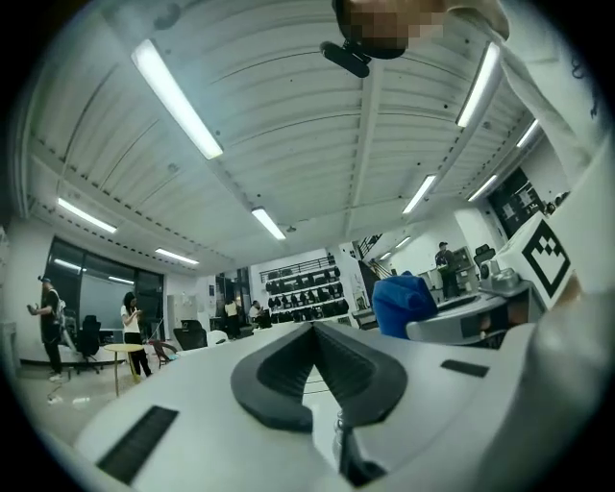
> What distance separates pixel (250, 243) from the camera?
3.64 m
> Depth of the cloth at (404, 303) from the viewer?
0.14 m
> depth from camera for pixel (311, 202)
2.71 m
